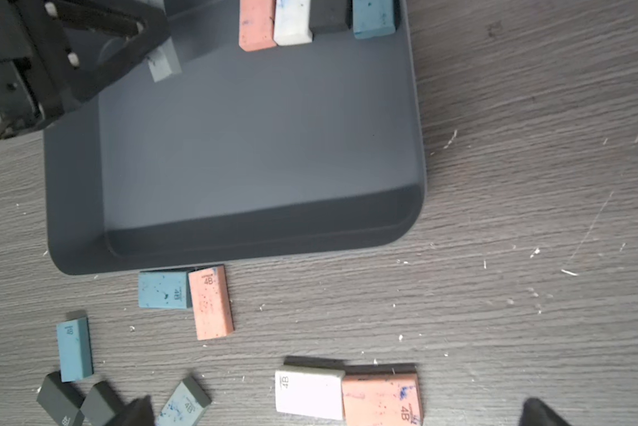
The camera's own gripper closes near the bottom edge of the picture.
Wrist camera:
end-effector offset to the pink eraser: 0.062 m left, then 0.082 m up, then 0.213 m forward.
